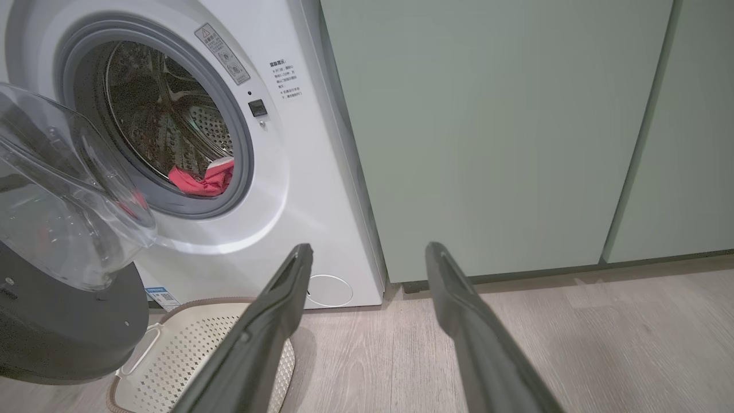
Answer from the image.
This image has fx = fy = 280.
* **d(the surface at (633,262), the surface at (618,322)):** 13.1 centimeters
* **the surface at (73,349) distance from viewpoint:** 29.0 centimeters
* **distance to the surface at (531,279) minus distance to the surface at (452,79):** 29.2 centimeters
* **farther one between the surface at (633,262) and the surface at (651,144):** the surface at (633,262)
* **depth reading for the surface at (618,322):** 54.4 centimeters
